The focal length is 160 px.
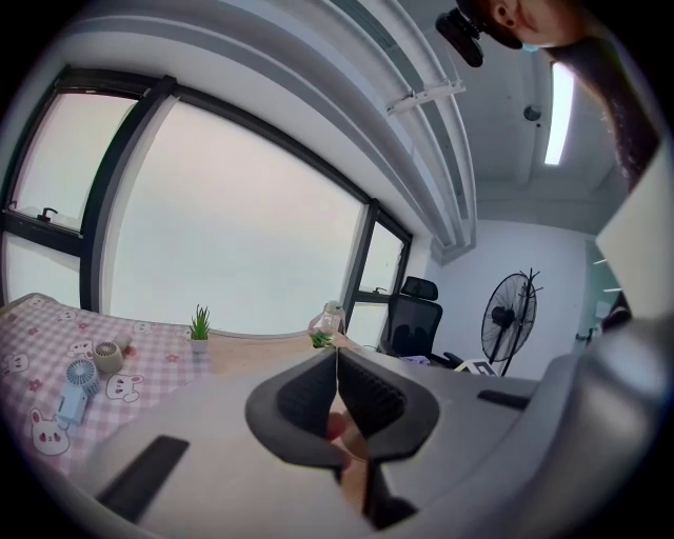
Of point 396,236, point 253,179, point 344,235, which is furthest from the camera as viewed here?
point 396,236

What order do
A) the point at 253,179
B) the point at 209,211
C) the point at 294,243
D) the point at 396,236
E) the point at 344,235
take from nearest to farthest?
the point at 209,211, the point at 253,179, the point at 294,243, the point at 344,235, the point at 396,236

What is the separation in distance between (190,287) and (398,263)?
81.41 inches

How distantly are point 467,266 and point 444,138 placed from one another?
6.620 ft

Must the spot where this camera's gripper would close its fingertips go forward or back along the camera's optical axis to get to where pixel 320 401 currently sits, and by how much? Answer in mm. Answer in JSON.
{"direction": "back", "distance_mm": 28}

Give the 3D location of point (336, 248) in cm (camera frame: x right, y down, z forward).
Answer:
(0.3, -16.2, 126.9)

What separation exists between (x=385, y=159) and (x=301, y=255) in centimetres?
92.5

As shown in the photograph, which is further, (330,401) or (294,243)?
(294,243)

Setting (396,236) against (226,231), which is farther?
(396,236)

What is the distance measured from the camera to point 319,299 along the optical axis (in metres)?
1.227

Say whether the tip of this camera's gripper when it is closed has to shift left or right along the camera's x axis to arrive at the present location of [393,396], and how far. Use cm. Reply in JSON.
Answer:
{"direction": "right", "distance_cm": 1.8}

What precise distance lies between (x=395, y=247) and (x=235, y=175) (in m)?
1.739

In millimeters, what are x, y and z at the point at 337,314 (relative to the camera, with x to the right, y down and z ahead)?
(6, 206, 702)

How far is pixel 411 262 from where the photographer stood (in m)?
1.948

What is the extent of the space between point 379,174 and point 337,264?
757 millimetres

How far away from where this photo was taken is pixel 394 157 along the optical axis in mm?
1036

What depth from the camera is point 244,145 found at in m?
0.689

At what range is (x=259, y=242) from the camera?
2.821 feet

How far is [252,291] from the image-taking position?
868mm

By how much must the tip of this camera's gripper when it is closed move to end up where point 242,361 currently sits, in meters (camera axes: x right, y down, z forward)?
(-0.283, 0.221, 0.280)

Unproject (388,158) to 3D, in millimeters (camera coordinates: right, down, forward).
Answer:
(385, -822, 1006)

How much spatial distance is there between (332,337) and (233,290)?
600 millimetres

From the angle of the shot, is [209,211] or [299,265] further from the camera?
[299,265]

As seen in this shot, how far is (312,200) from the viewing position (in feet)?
3.444

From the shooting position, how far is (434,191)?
128.3cm

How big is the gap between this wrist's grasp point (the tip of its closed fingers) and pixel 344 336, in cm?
75.5

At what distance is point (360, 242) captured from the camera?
1374 mm
